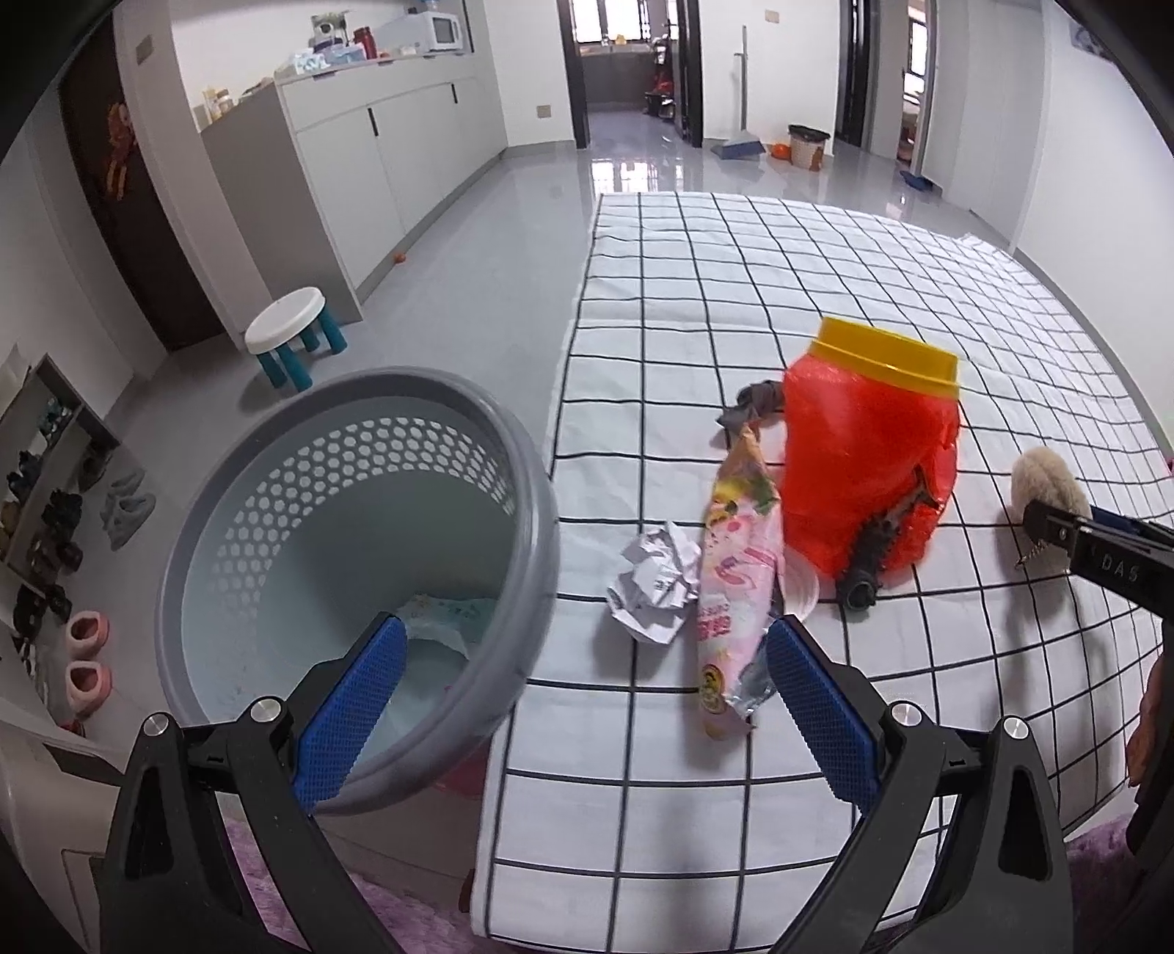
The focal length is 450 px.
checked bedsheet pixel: (734, 294)
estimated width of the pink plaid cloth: not in frame
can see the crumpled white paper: YES
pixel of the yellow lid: (886, 356)
